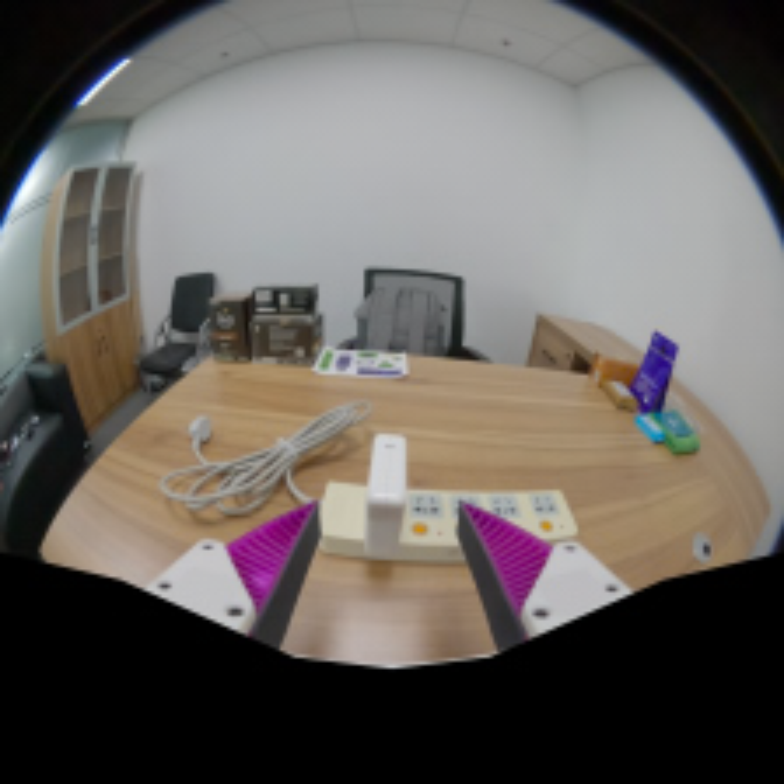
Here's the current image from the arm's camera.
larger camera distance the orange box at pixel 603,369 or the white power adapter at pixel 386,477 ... The orange box.
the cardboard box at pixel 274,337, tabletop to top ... 92 mm.
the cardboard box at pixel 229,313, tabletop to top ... 144 mm.
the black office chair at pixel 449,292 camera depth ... 1197 mm.
